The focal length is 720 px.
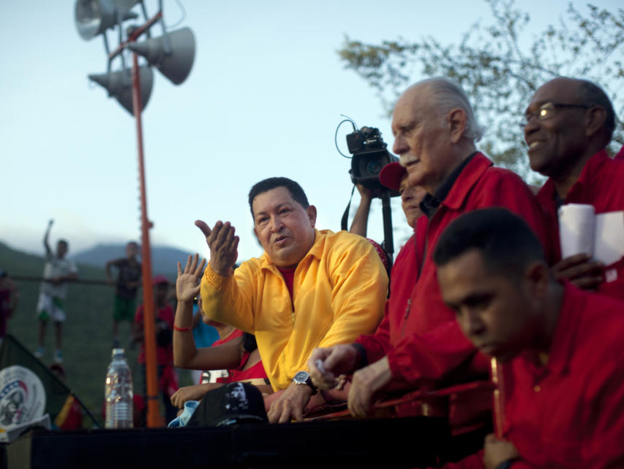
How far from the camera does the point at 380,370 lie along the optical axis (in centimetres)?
250

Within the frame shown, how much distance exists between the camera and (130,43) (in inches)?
488

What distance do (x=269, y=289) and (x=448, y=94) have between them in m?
1.55

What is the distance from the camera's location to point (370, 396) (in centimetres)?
251

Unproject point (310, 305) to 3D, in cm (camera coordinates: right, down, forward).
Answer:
(-1, 37, 374)

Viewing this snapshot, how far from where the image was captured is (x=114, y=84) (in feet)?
43.3

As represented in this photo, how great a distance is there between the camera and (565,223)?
254 cm

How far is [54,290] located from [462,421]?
37.4ft

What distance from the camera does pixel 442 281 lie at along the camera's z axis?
2.13 meters

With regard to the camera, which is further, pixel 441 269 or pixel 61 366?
pixel 61 366

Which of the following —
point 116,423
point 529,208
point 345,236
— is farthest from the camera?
point 345,236

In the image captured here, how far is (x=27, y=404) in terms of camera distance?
6.97 m

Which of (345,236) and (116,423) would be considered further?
(345,236)

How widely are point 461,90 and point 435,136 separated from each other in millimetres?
285

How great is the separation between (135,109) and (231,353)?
9.32 m

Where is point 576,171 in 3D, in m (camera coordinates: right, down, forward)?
(1.08, -0.25, 2.94)

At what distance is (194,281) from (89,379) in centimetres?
2042

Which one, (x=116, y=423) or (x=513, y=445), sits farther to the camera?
(x=116, y=423)

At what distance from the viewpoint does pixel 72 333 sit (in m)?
28.3

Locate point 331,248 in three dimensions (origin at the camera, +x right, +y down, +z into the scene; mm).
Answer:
(103, 77, 3901)

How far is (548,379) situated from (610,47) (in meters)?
10.1

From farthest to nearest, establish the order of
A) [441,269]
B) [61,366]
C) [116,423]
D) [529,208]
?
[61,366], [116,423], [529,208], [441,269]

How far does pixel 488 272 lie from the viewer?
2017mm
